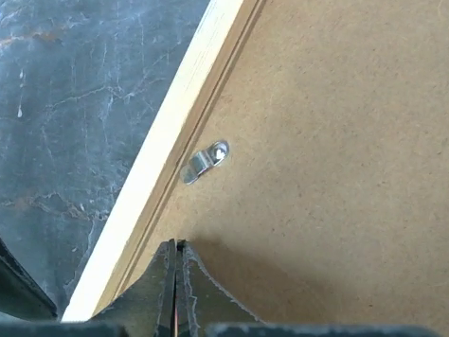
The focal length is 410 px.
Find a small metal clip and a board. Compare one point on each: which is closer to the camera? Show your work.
Small metal clip: at (211, 155), depth ≈ 15.6 cm
Board: at (385, 211), depth ≈ 12.3 cm
Compare the depths: 12.3 < 15.6
Answer: board
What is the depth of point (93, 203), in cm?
20.4
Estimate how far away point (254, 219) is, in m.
0.145
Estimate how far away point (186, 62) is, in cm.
15.4
